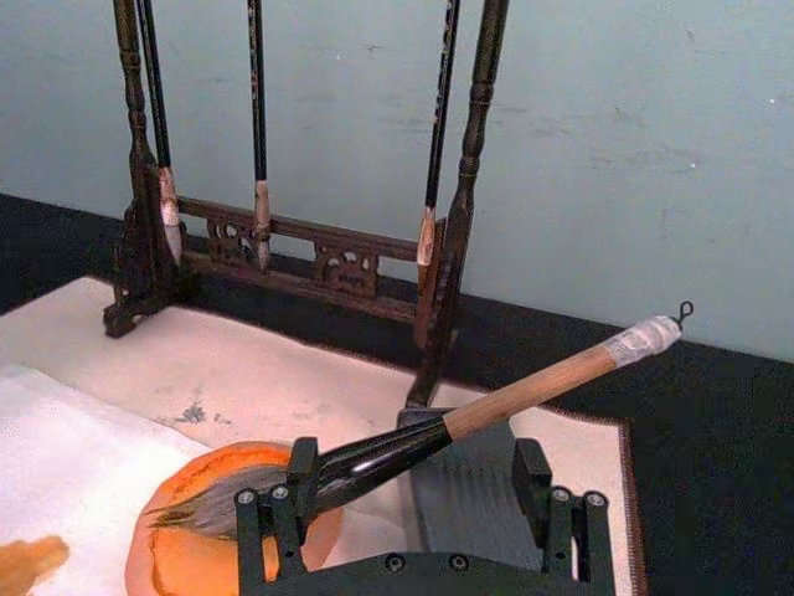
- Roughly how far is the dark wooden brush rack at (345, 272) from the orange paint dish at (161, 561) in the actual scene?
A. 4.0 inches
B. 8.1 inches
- B
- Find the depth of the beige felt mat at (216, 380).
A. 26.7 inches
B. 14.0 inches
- B
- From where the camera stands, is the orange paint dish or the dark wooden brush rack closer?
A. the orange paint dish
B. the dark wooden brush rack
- A
